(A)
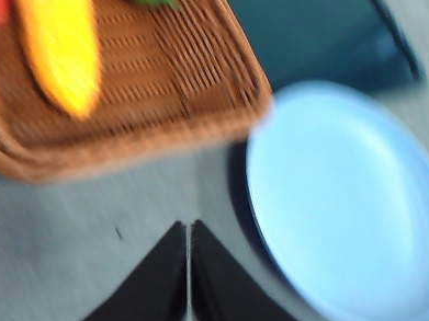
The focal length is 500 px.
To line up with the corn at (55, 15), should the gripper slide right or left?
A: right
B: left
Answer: B
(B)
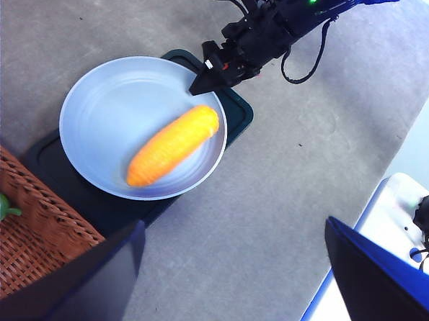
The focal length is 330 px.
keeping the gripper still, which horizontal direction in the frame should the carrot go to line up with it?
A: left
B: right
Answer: B
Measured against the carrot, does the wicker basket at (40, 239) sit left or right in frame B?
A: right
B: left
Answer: B
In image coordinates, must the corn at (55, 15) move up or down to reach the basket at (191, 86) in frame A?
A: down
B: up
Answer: A
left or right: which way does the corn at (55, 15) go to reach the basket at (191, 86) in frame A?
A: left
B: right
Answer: B
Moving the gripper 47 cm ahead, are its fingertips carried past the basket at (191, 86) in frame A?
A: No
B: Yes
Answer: B
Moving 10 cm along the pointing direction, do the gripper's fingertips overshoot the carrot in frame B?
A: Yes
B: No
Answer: B
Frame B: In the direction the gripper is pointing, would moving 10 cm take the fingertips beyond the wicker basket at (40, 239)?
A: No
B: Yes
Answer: A
